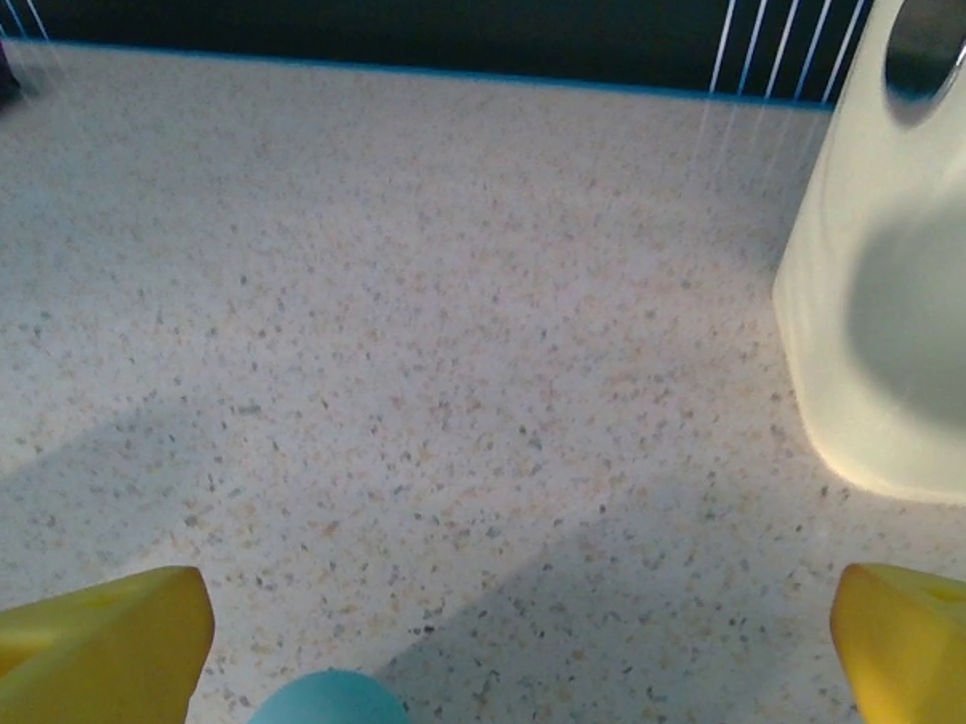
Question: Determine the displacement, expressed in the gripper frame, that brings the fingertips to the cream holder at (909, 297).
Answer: 10.2 cm right, 1.7 cm up and 8.6 cm forward to get there.

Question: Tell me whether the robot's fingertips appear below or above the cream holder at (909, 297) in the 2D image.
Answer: In the 2D image, the robot's fingertips are below the cream holder at (909, 297).

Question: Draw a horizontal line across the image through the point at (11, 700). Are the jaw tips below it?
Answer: No.

